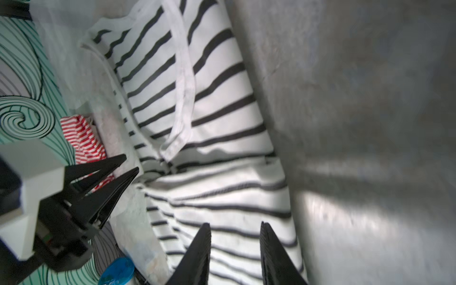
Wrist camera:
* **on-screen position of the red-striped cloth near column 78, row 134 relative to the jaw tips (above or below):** Above.
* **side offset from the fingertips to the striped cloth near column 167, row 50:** Left by 2.2 in.
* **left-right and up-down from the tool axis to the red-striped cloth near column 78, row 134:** Left by 12.0 in and down by 1.8 in.
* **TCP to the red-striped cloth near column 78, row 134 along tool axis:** 9.1 in.
